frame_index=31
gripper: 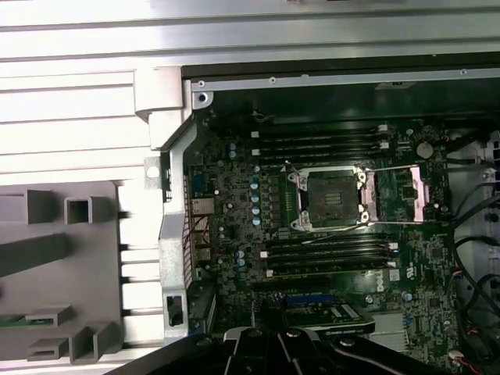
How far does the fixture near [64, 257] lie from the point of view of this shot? approx. 368 mm
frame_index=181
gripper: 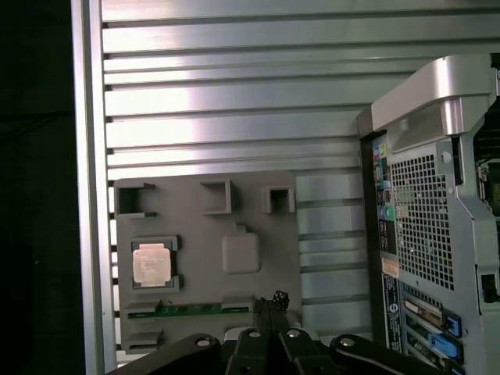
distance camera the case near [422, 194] approx. 277 mm
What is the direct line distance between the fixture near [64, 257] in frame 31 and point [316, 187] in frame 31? approx. 313 mm
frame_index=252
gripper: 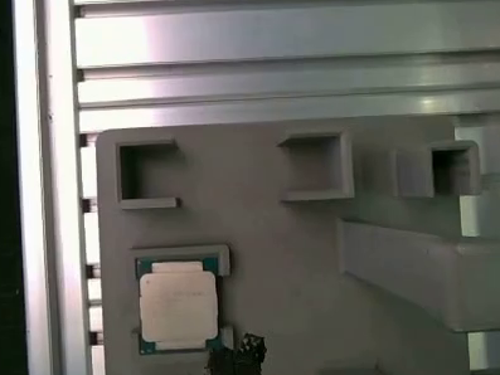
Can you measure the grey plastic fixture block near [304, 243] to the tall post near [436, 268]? approx. 133 mm
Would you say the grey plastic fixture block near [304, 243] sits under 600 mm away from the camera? yep
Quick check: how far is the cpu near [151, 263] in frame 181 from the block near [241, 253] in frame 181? approx. 166 mm
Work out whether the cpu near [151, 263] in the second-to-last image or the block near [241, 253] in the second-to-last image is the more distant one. the cpu
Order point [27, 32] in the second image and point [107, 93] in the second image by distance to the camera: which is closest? point [107, 93] in the second image
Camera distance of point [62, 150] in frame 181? approx. 1216 mm
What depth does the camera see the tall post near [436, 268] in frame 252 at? approx. 175 mm
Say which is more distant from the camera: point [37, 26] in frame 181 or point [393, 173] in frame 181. point [37, 26] in frame 181
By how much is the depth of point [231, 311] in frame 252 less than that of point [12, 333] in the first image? 67 mm
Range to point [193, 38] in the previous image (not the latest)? approx. 387 mm
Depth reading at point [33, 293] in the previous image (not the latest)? approx. 1190 mm
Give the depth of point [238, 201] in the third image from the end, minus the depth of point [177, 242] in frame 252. 66 mm
